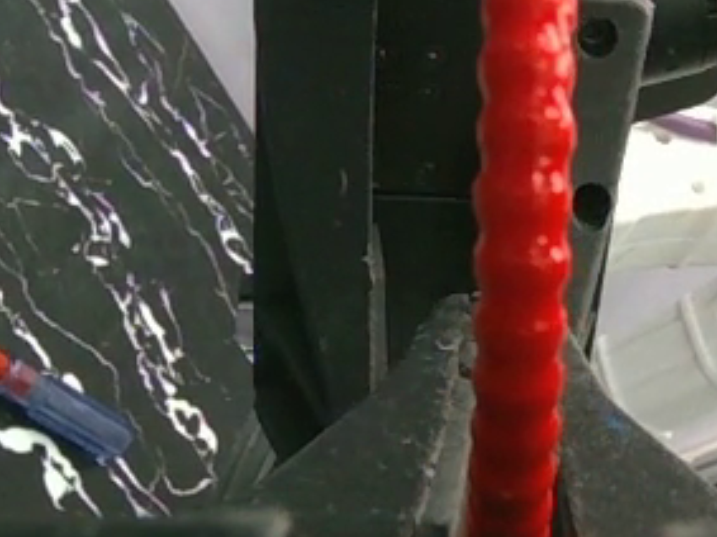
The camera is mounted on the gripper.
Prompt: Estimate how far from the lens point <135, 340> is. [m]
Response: 0.62m

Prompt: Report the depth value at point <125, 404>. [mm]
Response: 593mm

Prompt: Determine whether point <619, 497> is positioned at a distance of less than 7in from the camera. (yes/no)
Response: Yes

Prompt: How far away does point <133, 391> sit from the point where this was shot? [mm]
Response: 602mm

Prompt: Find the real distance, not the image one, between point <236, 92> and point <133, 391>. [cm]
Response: 32cm

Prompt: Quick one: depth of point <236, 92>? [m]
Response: 0.85m

